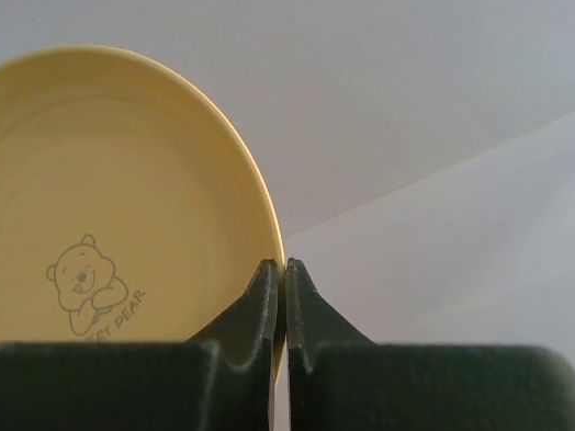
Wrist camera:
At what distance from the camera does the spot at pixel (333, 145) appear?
Maybe 68.3 centimetres.

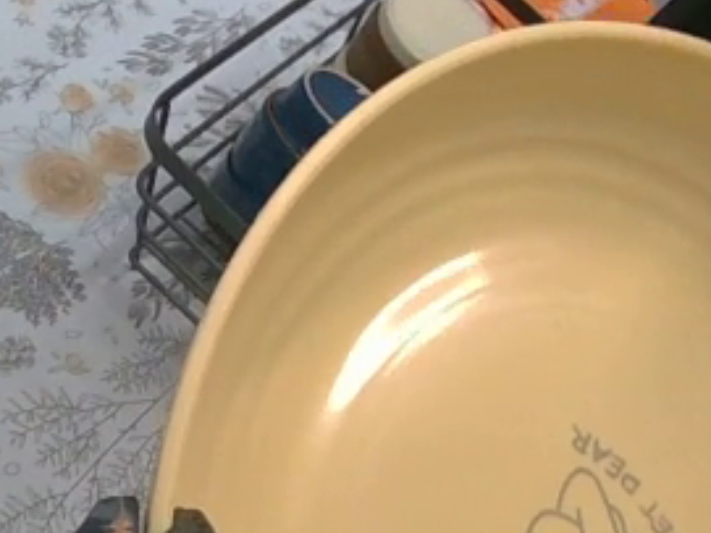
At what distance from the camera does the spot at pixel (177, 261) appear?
Maybe 51.5 centimetres.

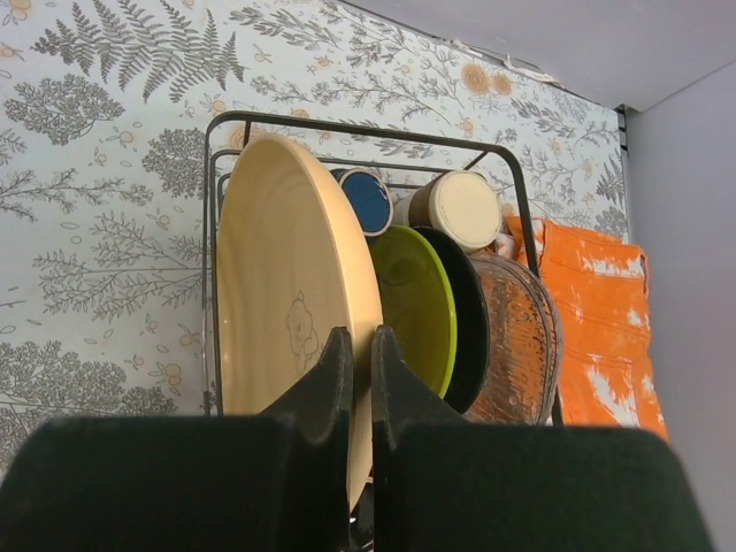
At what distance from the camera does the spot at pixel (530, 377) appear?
Maybe 30.0 centimetres.

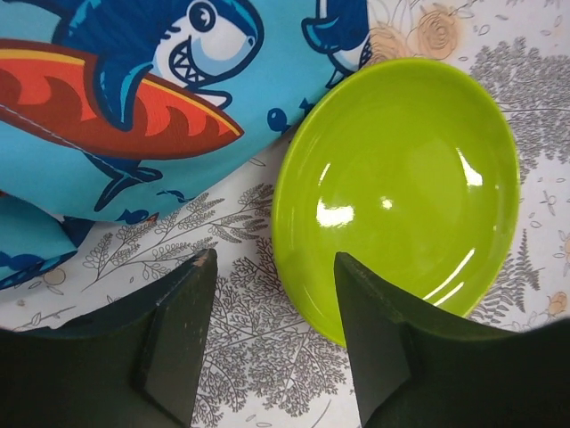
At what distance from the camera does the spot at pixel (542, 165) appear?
Maybe 23.2 centimetres.

